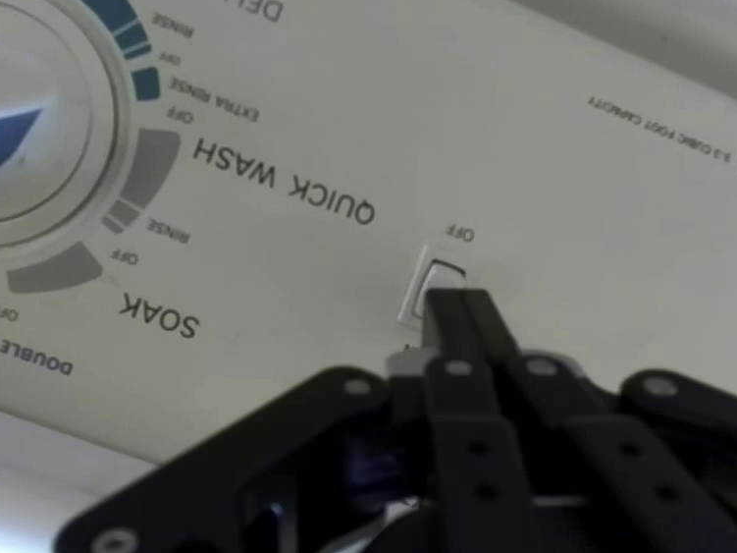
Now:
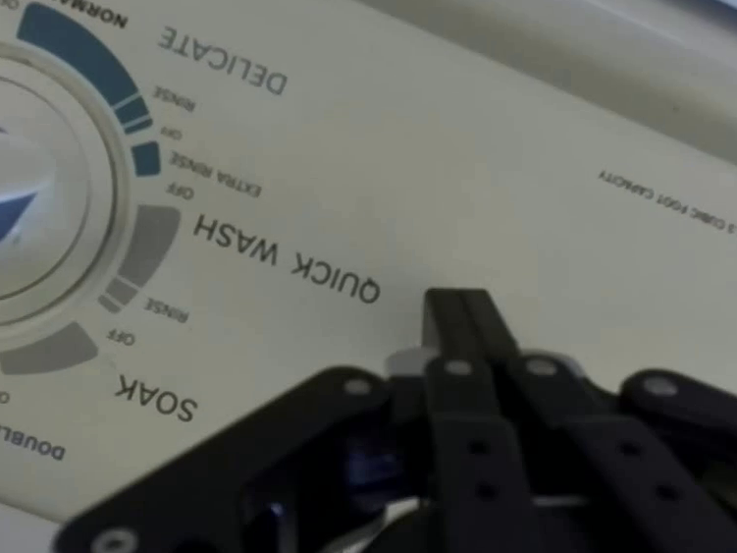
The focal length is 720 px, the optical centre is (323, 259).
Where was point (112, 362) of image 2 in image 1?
[116, 282]
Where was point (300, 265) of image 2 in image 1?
[298, 187]
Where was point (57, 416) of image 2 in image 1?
[64, 334]
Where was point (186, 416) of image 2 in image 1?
[189, 333]
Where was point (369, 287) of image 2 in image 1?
[364, 208]
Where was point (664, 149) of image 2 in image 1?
[653, 76]
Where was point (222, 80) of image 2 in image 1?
[219, 6]
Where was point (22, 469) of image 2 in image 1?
[31, 384]
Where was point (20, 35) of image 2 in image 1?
out of view
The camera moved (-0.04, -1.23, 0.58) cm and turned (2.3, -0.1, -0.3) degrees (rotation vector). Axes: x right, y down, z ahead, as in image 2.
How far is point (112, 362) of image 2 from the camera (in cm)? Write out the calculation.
Match in image 1: (116, 282)
Lens distortion: small
Corrected for the turn = (116, 282) rotated by (-2.3, 0.1, 0.3) degrees = (117, 310)
Parallax in y = 310 - 362 = -52 px
Pixels from centre = 310 - 259 = 51 px
Depth = (focal length * move down - pixels from centre * move ahead) / parallax = (720 * (-1.23) - 51 * 0.58) / (-52) = (-885.6 - 29.58) / (-52) = -915.18 / (-52) = 17.6 cm
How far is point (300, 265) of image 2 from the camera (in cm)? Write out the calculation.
Match in image 1: (298, 187)
Lens distortion: small
Corrected for the turn = (298, 187) rotated by (-2.3, 0.1, 0.3) degrees = (300, 216)
Parallax in y = 216 - 265 = -49 px
Pixels from centre = 216 - 259 = -43 px
Depth = (focal length * move down - pixels from centre * move ahead) / parallax = (720 * (-1.23) - (-43) * 0.58) / (-49) = (-885.6 - (-24.94)) / (-49) = -860.66 / (-49) = 17.6 cm
